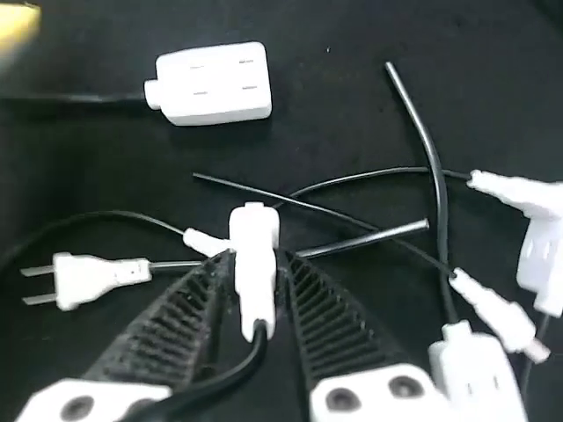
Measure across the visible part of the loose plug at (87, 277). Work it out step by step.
Physical size ≈ 2.1 cm
Endpoints: (87, 255), (87, 301)
Size in the image = 301 - 255 = 46 px
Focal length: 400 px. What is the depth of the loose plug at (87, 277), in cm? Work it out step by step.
Depth = focal length × physical size / size in the image = 400 × 2.1 / 46 = 18.3 cm
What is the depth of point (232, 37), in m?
0.195
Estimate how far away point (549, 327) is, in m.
0.197
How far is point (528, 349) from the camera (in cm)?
17.9
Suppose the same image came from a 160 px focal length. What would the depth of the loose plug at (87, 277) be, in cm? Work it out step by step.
Depth = focal length × physical size / size in the image = 160 × 2.1 / 46 = 7.3 cm
